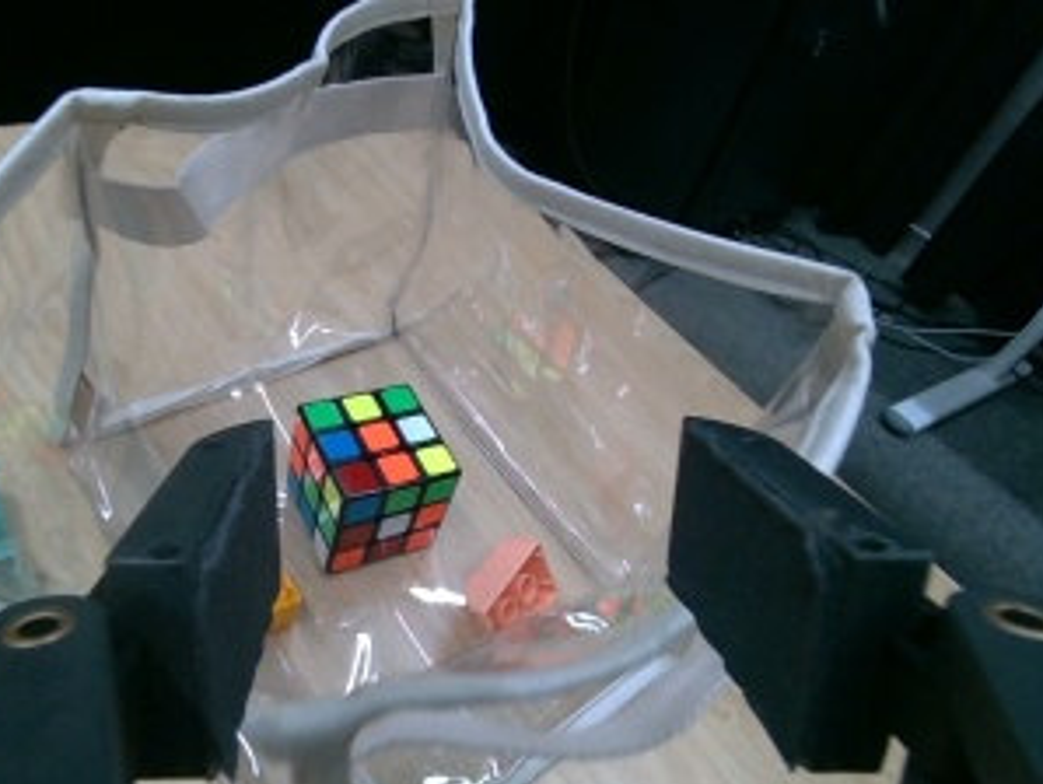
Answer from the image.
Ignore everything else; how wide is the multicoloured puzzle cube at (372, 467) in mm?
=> 75
